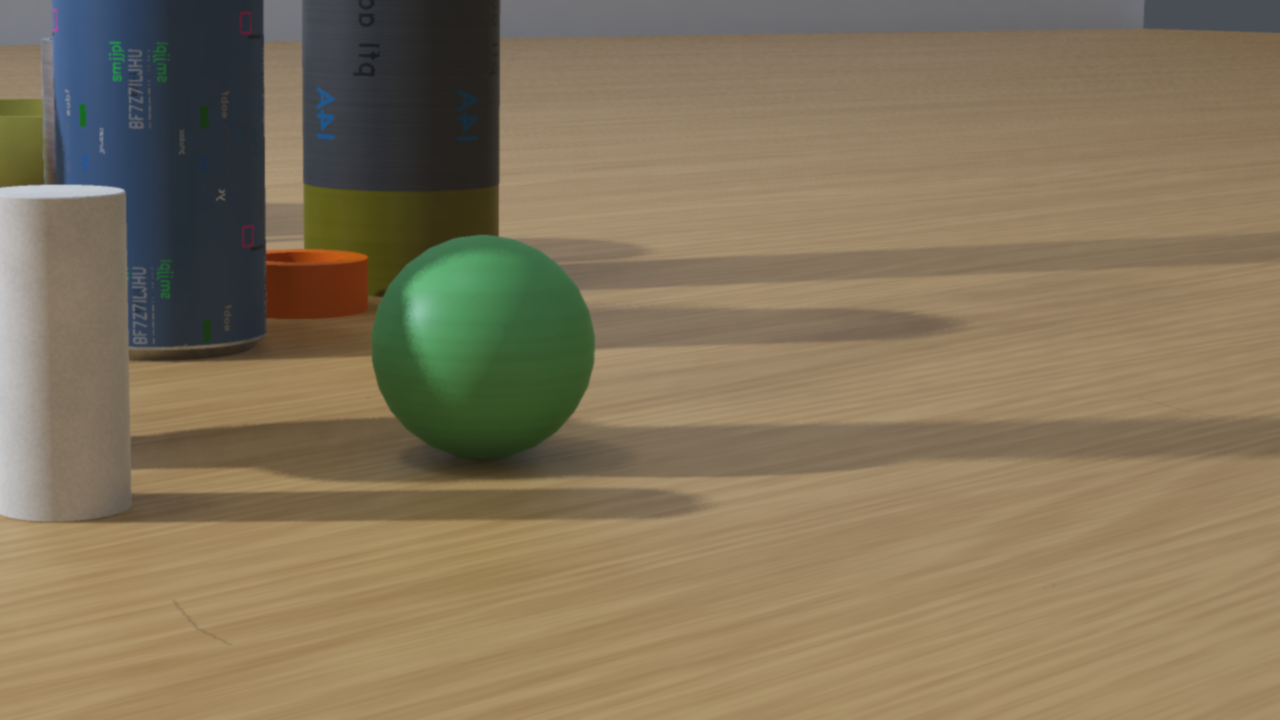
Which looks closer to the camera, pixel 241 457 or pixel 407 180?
pixel 241 457

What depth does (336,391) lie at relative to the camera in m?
0.720

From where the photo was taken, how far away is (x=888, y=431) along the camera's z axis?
67.1 cm

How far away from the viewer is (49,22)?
3.539m

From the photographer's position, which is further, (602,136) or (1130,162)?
(602,136)

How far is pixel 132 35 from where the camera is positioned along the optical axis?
75.0cm

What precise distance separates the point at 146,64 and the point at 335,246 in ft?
0.614

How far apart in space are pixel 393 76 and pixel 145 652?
1.613ft

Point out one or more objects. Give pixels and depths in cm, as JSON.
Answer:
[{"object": "cylinder", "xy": [64, 354], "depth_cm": 54.2}]

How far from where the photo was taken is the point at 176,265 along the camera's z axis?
76.3 cm

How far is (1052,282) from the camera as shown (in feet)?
3.273

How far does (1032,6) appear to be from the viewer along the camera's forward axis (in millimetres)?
5283

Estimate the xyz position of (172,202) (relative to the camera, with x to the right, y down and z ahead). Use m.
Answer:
(-0.145, -0.049, 0.760)

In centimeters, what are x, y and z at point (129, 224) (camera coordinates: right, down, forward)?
(-15.8, -4.2, 76.0)

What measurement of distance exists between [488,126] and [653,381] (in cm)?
22.3

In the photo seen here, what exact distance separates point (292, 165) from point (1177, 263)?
0.636m

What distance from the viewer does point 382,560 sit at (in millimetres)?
518

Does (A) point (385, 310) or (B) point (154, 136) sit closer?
(A) point (385, 310)
